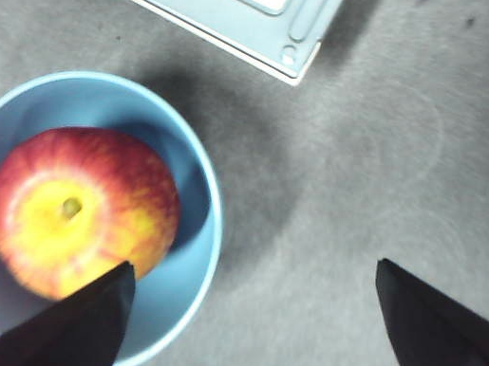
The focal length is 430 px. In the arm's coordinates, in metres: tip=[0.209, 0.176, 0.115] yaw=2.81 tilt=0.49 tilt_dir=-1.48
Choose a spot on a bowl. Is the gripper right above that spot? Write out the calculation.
Bowl: at (77, 99)
Spot straight below the gripper: (294, 243)
Gap right in the image: about -0.091 m
Gap up in the image: about 0.064 m
Image right, in the arm's axes = (cos(yaw), sin(yaw)) = (cos(2.81), sin(2.81)) = (-0.946, 0.326)
Image up, in the arm's axes = (-sin(yaw), cos(yaw)) = (-0.326, -0.946)
Move = gap right * image right + gap up * image up = -0.091 * (-0.946, 0.326) + 0.064 * (-0.326, -0.946) = (0.065, -0.090) m
Target = tip + move = (0.209, 0.176) + (0.065, -0.090) = (0.274, 0.086) m
Distance to move = sqrt(0.065^2 + (-0.090)^2) = 0.111 m
Lined up (within 0.02 m)? 0.111 >= 0.02, so no
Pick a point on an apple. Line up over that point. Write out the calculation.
Apple: at (83, 200)
Spot straight below the gripper: (294, 243)
Gap right in the image: about -0.074 m
Gap up in the image: about 0.020 m
Image right, in the arm's axes = (cos(yaw), sin(yaw)) = (cos(2.81), sin(2.81)) = (-0.946, 0.326)
Image up, in the arm's axes = (-sin(yaw), cos(yaw)) = (-0.326, -0.946)
Move = gap right * image right + gap up * image up = -0.074 * (-0.946, 0.326) + 0.020 * (-0.326, -0.946) = (0.063, -0.043) m
Target = tip + move = (0.209, 0.176) + (0.063, -0.043) = (0.272, 0.133) m
Distance to move = sqrt(0.063^2 + (-0.043)^2) = 0.076 m
Lined up to begin with (within 0.02 m)? 0.076 >= 0.02, so no
